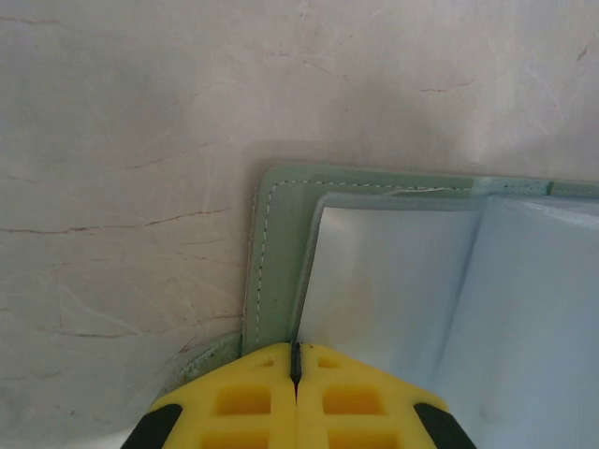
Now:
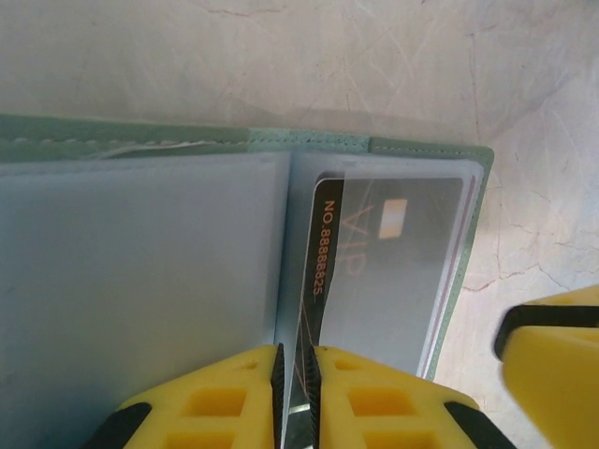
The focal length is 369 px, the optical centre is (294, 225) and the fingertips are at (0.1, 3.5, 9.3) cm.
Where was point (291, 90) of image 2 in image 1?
[471, 146]
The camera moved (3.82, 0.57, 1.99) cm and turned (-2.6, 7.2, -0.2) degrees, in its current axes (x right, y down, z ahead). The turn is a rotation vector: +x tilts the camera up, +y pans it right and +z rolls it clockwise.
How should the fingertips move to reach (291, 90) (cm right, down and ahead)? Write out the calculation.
Match in image 1: (471, 146)
Lens distortion: small
Without the rotation = (471, 146) rotated by (2.6, -7.2, 0.2) degrees = (419, 133)
Shift in x = 419 - 291 = 128 px
Pixels from centre = 419 - 294 = 125 px
Depth = (focal length * move right - pixels from centre * move ahead) / shift = (369 * 3.82 - 125 * 1.99) / 128 = (1409.58 - 248.75) / 128 = 1160.83 / 128 = 9.1 cm
Right of the camera = (x - centre x) * depth / focal length = (291 - 294) * 9.1 / 369 = -0.1 cm
Down from the camera = (y - centre y) * depth / focal length = (90 - 225) * 9.1 / 369 = -3.3 cm
Offset = (right, down, depth) - fingertips = (-0.1, -3.3, 9.1) - (0.1, 3.5, 9.3) = (-0.2, -6.8, -0.2) cm
Would closing now pinch that exact spot? no
